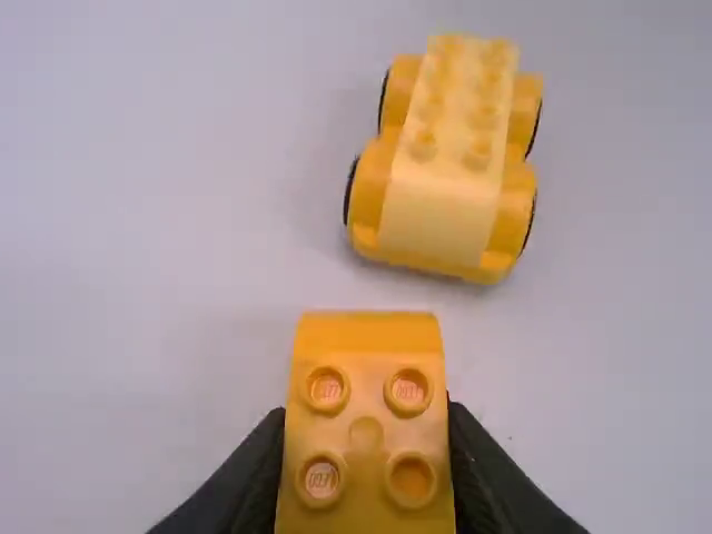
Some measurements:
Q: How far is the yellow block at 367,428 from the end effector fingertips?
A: Approx. 1.0 centimetres
